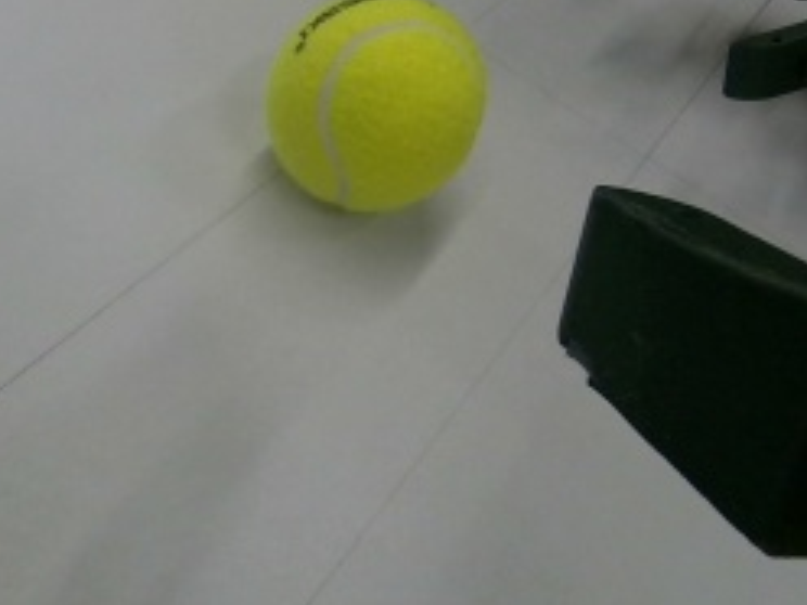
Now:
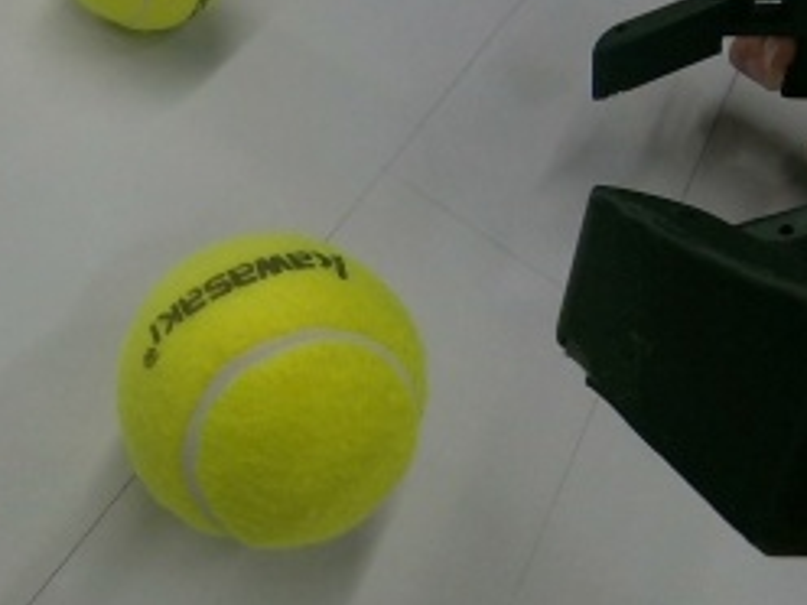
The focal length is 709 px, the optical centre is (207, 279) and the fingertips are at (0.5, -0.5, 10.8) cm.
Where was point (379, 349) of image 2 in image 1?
[458, 44]
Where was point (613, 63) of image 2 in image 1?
out of view
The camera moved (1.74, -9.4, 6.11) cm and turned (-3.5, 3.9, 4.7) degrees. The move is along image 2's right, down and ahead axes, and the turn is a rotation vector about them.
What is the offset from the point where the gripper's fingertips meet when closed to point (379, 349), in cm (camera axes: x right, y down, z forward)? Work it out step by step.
Match in image 1: (458, 44)
Lens distortion: small
Without the rotation = (458, 44) rotated by (3.5, -3.9, -4.7) degrees = (388, -18)
Shift in y = -18 - 349 = -367 px
Pixels from centre = -18 - 279 = -297 px
Depth = (focal length * move down - pixels from centre * move ahead) / shift = (709 * (-9.4) - (-297) * 6.11) / (-367) = (-6664.6 - (-1814.67)) / (-367) = -4849.93 / (-367) = 13.2 cm
Right of the camera = (x - centre x) * depth / focal length = (379 - 207) * 13.2 / 709 = 3.2 cm
Down from the camera = (y - centre y) * depth / focal length = (349 - 279) * 13.2 / 709 = 1.3 cm
Offset = (right, down, depth) - fingertips = (3.2, 1.3, 13.2) - (0.5, -0.5, 10.8) = (2.7, 1.8, 2.4) cm
Between the fingers? no
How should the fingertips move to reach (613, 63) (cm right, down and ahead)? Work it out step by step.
Match in image 1: out of view, so can't triangulate
Estimated depth ≈ 23.4 cm
Right of the camera = (x - centre x) * depth / focal length = (613 - 207) * 23.4 / 709 = 13.4 cm
Down from the camera = (y - centre y) * depth / focal length = (63 - 279) * 23.4 / 709 = -7.1 cm
Offset = (right, down, depth) - fingertips = (13.4, -7.1, 23.4) - (0.5, -0.5, 10.8) = (12.9, -6.6, 12.6) cm
Between the fingers? no
